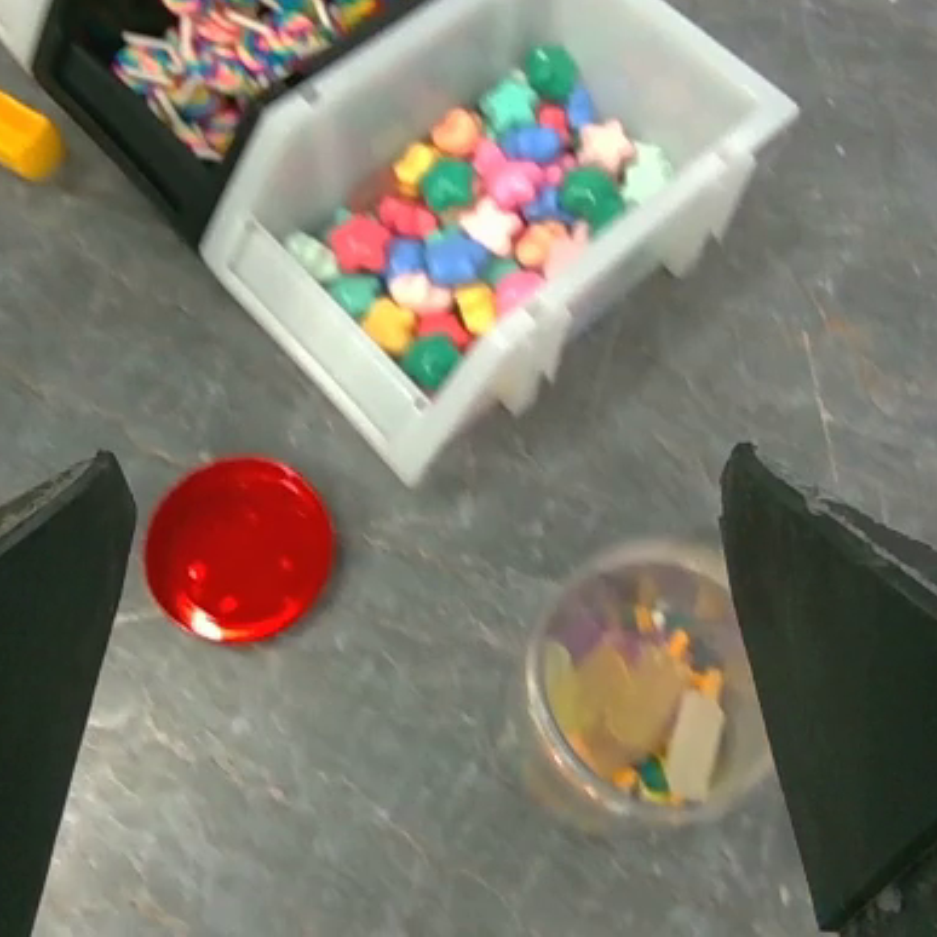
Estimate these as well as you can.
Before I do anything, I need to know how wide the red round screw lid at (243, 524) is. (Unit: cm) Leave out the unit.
6.5

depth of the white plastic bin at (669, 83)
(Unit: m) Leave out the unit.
0.391

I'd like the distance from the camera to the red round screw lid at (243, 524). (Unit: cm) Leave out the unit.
36.9

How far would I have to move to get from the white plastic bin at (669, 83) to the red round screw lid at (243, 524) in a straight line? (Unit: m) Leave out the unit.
0.225

